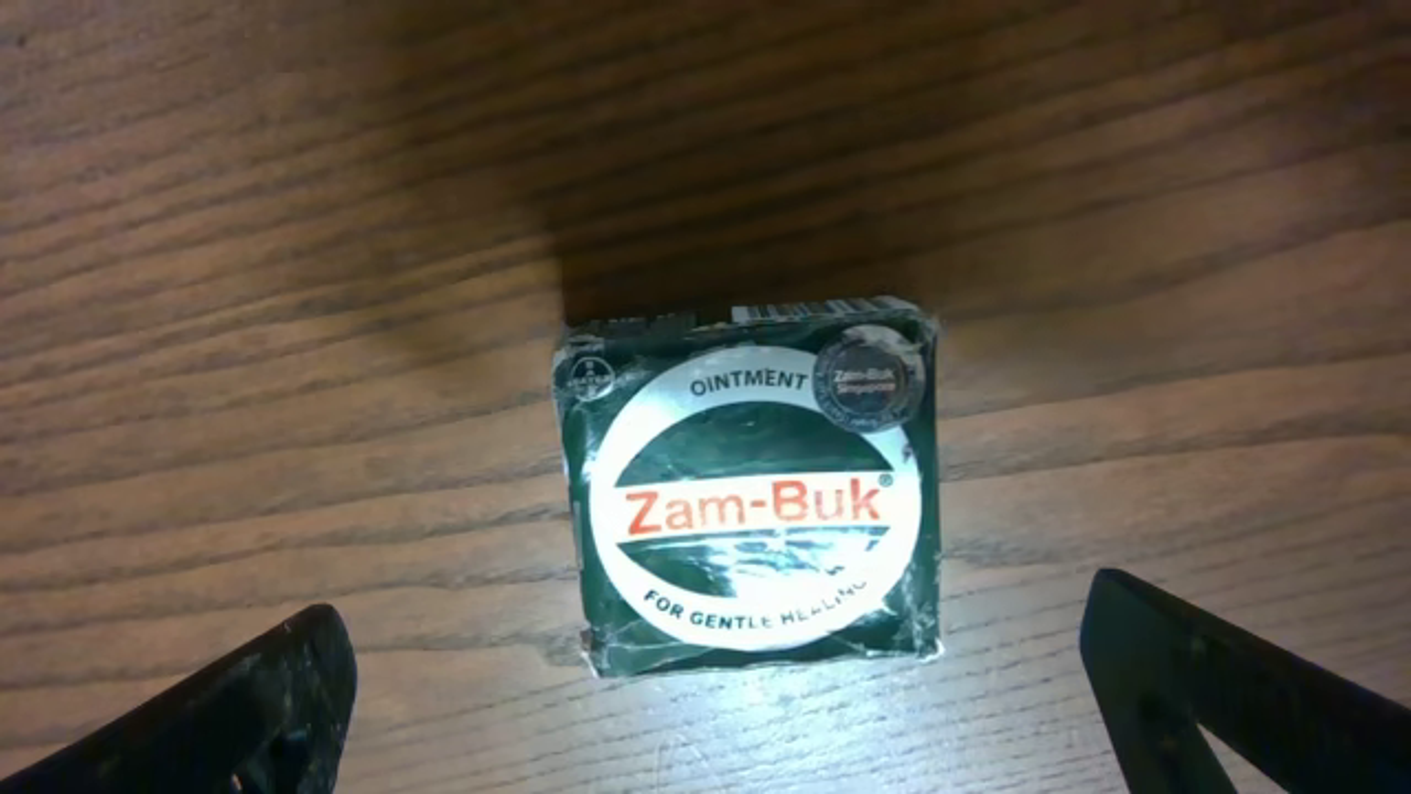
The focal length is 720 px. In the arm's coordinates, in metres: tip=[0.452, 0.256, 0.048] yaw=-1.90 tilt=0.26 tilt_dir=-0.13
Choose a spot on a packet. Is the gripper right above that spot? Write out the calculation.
Packet: pixel (746, 422)
Where the gripper would land: (707, 567)
Error right in the picture ≈ 0.007 m
Error up in the picture ≈ 0.026 m
Picture right, in the arm's axes = (cos(yaw), sin(yaw)) = (cos(-1.90), sin(-1.90)) = (-0.323, -0.946)
Picture up, in the arm's axes = (-sin(yaw), cos(yaw)) = (0.946, -0.323)
Move = error right × picture right + error up × picture up = 0.007 × (-0.323, -0.946) + 0.026 × (0.946, -0.323) = (0.022, -0.015) m
New position = tip + move = (0.452, 0.256) + (0.022, -0.015) = (0.474, 0.241) m
Length of the move = √(0.022² + (-0.015)²) = 0.027 m
Lined up (within 0.02 m)? 0.027 ≥ 0.02, so no
